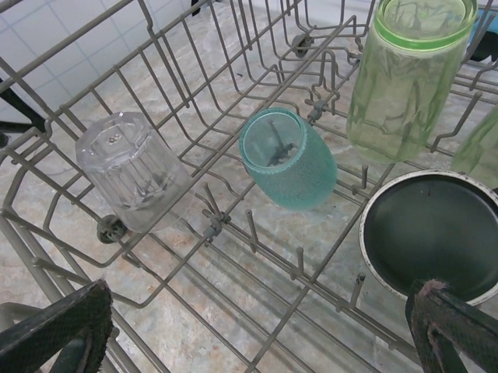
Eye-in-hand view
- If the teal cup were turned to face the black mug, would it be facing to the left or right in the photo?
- right
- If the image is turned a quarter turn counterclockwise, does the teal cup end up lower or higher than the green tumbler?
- lower
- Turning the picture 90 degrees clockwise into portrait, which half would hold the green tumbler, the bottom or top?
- bottom
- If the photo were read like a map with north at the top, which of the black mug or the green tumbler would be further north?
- the green tumbler
